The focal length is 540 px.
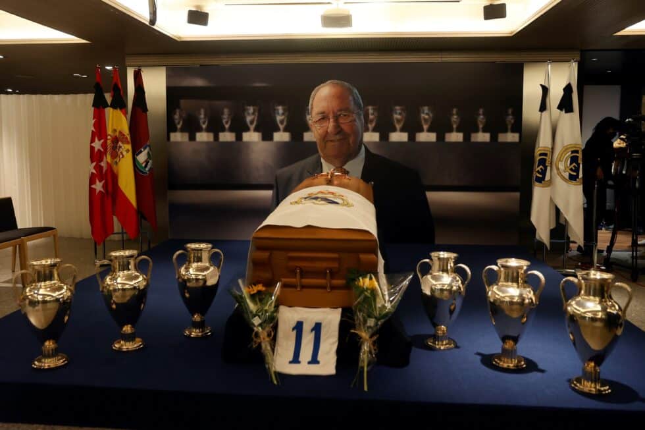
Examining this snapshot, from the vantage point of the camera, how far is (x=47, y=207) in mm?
8133

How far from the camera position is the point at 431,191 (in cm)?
591

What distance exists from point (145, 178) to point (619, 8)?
4.47 m

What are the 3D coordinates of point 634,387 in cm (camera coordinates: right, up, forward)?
(98, -54, 171)

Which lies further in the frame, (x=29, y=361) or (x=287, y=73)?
(x=287, y=73)

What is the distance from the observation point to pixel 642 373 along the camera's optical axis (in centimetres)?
183

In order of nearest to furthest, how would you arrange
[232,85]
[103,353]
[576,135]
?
[103,353] → [576,135] → [232,85]

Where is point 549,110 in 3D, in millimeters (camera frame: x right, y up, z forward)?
(2148, 991, 5129)

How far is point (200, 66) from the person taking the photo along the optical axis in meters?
5.91

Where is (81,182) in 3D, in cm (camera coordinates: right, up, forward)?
(-354, 47, 796)

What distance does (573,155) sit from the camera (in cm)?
502

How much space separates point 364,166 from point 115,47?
9.79 ft

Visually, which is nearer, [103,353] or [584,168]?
[103,353]

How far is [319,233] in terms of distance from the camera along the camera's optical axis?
1847 millimetres

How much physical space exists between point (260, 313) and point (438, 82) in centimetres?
455

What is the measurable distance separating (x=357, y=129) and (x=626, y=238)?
596cm

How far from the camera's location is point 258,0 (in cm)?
486

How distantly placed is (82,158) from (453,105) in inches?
209

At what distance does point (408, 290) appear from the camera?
311 centimetres

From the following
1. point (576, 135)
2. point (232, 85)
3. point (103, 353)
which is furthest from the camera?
point (232, 85)

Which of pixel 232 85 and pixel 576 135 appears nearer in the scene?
pixel 576 135

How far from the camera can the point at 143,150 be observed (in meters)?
5.55

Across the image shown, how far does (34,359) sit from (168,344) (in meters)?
0.46
